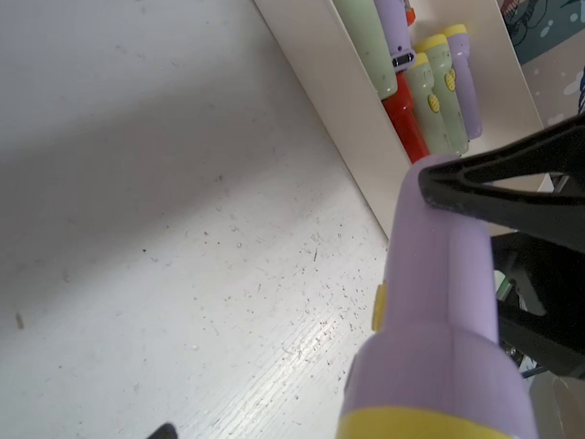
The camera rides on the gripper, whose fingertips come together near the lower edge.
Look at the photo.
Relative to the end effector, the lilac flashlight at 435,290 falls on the right.
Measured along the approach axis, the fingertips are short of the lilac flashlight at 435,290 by 1.5 centimeters.
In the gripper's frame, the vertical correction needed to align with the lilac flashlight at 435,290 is 3.8 centimeters up.
